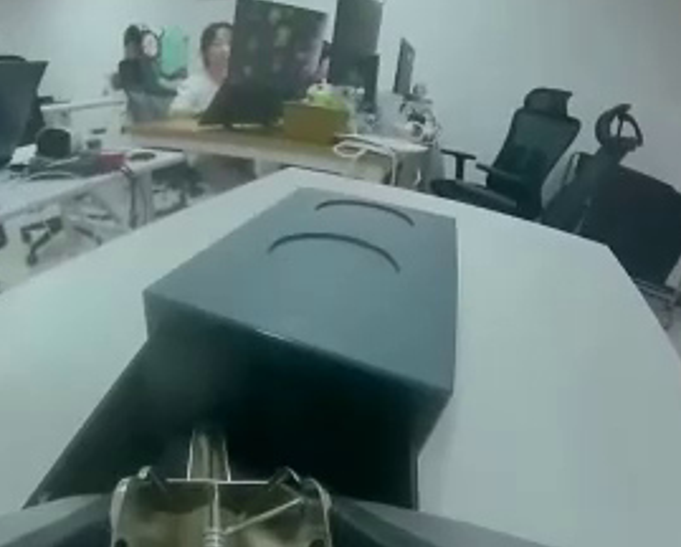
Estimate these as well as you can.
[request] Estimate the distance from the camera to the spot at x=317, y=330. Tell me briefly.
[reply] The spot at x=317, y=330 is at a depth of 187 millimetres.
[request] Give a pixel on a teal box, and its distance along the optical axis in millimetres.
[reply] x=310, y=297, 213 millimetres
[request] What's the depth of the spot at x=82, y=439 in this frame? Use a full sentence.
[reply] The spot at x=82, y=439 has a depth from the camera of 122 millimetres.
